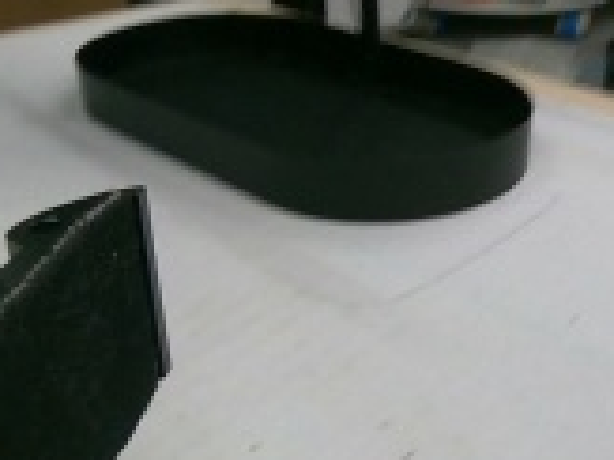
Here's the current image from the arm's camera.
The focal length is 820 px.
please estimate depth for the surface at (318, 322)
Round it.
30 centimetres
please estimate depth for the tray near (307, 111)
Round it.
48 centimetres
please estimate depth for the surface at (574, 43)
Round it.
277 centimetres
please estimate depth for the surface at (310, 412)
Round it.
26 centimetres
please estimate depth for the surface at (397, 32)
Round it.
266 centimetres
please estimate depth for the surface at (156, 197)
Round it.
40 centimetres
